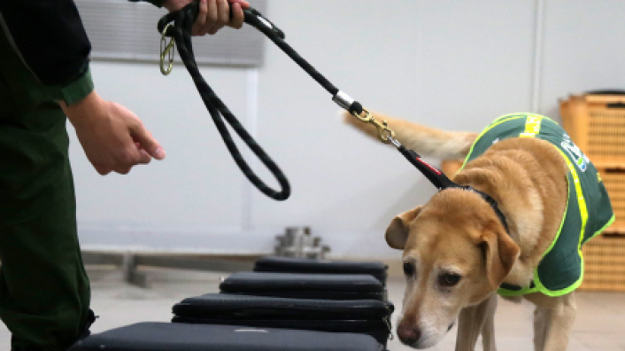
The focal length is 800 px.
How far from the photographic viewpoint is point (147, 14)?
599 centimetres

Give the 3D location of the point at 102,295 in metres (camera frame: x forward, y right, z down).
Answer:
(4.42, -1.19, 0.68)

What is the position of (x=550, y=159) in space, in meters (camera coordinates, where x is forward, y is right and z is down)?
(2.26, 0.65, -0.04)

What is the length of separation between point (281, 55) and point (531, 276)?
14.3ft

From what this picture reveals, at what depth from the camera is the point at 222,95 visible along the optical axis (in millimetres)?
6038

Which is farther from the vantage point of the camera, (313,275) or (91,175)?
(91,175)

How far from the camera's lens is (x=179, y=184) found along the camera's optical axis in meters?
6.11

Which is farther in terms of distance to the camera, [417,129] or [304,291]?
[417,129]

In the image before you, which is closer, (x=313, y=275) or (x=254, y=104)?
(x=313, y=275)

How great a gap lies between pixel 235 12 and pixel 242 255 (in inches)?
159

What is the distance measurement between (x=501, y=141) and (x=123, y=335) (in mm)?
1513

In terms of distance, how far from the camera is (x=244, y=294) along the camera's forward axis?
196 centimetres

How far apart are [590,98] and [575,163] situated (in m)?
3.53

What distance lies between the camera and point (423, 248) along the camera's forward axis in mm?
1981

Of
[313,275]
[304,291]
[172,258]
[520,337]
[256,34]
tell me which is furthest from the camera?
[256,34]

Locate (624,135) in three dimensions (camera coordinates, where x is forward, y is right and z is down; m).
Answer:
(5.66, 2.12, -0.27)

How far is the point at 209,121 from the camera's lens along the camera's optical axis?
6204mm

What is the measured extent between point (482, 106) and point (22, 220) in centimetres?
515

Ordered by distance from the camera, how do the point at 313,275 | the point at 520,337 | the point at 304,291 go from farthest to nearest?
the point at 520,337
the point at 313,275
the point at 304,291

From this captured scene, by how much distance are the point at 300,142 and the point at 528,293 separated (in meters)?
4.09

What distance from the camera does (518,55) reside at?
6230mm

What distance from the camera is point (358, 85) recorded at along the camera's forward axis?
619 centimetres

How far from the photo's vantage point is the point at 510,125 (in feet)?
8.28
